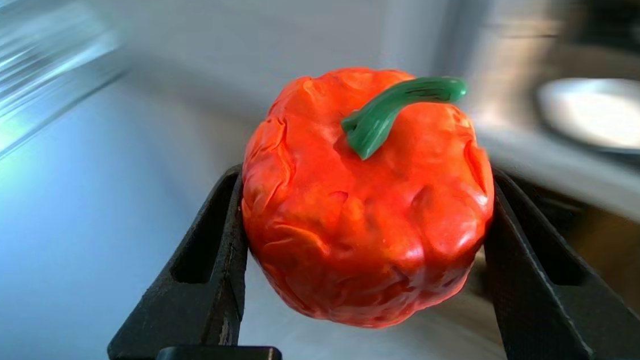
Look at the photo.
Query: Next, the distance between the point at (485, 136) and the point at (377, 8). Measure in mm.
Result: 202
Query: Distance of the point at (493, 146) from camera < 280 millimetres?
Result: No.
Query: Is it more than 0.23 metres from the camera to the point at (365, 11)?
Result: Yes.
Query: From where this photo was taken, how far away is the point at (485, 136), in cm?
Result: 40.7
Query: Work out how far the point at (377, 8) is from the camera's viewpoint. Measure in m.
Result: 0.291
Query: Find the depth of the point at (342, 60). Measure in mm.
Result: 339
